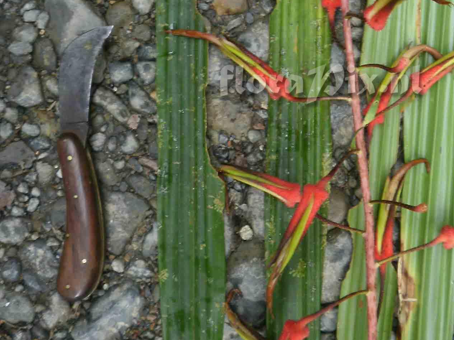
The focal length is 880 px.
Operator: Sanity check: how long is the pruning knife really?
Robot: 18 cm
Operator: Okay, and how long is the red bract at (247,64)?
Robot: 10 cm
Operator: Depth reading at the pruning knife?
Robot: 58 cm
Operator: Tell me the distance between the pruning knife at (79,169) and the red bract at (247,64).
Robot: 14 cm
